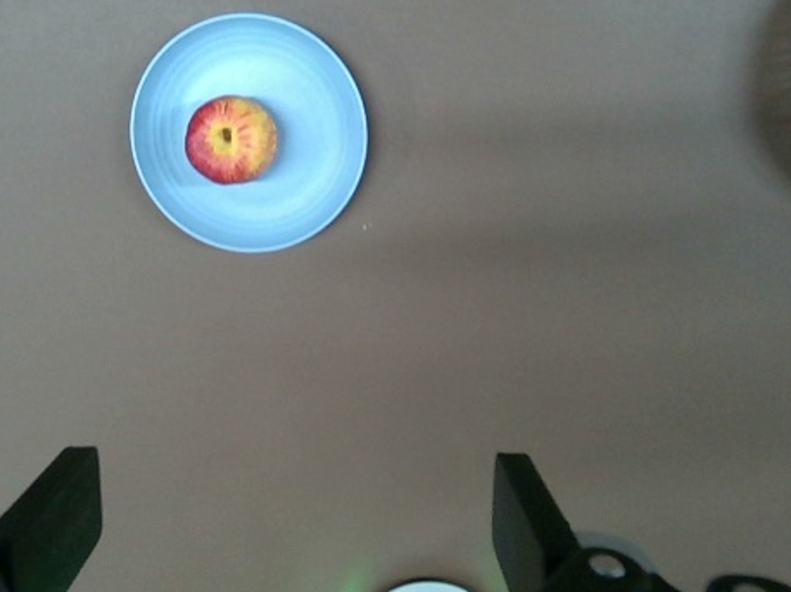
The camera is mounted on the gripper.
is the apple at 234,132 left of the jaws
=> Yes.
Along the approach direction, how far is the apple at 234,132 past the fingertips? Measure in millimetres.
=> 369 millimeters.
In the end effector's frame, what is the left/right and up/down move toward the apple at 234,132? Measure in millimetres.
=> Left by 73 millimeters, then up by 114 millimeters.
